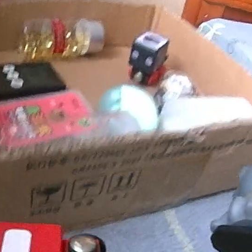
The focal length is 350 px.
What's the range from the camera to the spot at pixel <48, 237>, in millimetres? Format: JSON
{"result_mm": 121}
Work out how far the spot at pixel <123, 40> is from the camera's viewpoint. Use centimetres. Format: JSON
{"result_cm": 44.2}
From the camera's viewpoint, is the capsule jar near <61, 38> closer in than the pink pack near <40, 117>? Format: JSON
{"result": false}
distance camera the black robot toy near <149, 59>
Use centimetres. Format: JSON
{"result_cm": 34.2}
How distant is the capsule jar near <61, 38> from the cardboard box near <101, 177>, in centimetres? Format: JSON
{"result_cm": 20.4}
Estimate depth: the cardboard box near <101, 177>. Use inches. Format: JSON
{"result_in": 7.7}
